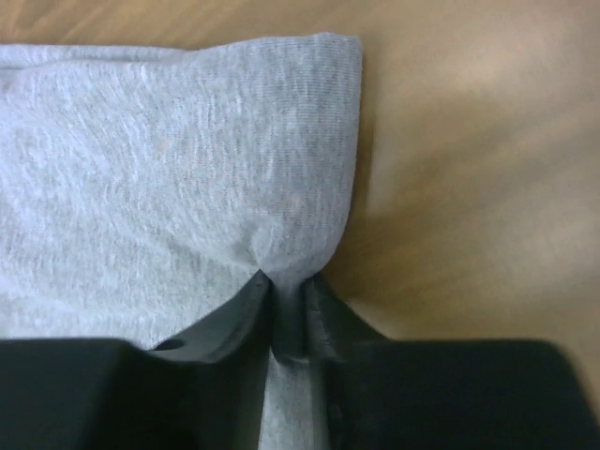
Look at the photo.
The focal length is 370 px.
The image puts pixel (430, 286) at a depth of 13cm.
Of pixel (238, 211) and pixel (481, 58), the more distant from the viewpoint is pixel (238, 211).
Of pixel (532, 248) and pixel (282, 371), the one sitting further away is pixel (282, 371).
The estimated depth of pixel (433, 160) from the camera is 12cm.
